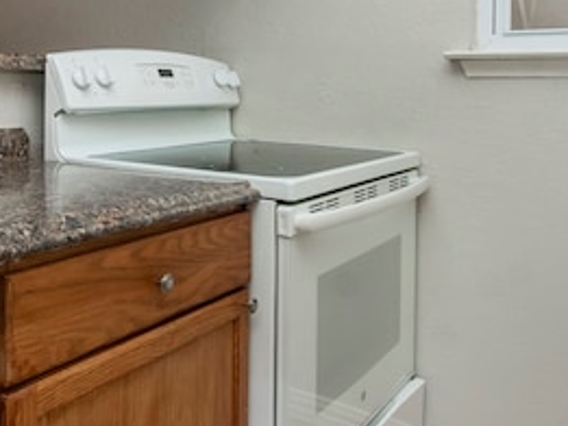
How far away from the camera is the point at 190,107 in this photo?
191 cm

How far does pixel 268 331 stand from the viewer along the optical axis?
132 centimetres

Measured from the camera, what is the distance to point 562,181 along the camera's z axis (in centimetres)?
171

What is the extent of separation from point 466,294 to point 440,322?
0.36 feet

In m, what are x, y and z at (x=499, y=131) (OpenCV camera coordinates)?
(0.54, -0.21, 1.76)

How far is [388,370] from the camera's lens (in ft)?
5.81

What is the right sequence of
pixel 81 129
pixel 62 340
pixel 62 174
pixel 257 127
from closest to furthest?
pixel 62 340, pixel 62 174, pixel 81 129, pixel 257 127

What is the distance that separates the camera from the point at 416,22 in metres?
1.78

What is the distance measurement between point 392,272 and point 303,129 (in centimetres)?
50

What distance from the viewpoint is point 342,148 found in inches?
73.7

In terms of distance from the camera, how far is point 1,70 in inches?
60.3

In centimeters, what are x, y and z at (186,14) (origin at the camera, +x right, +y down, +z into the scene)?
(-32, -65, 213)

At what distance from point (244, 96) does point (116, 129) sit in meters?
0.50

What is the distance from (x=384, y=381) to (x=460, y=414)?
1.02 feet

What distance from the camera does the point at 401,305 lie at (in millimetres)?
1840

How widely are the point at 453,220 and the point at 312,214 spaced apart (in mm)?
660

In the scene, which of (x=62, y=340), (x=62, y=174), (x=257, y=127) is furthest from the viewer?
(x=257, y=127)

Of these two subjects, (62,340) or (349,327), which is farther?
(349,327)

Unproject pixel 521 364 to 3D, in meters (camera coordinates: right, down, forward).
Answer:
(0.59, 0.37, 1.84)

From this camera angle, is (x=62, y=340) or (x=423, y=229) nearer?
(x=62, y=340)

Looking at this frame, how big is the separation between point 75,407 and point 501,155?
48.3 inches

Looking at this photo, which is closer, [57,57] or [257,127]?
[57,57]

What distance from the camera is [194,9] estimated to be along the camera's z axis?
6.93ft
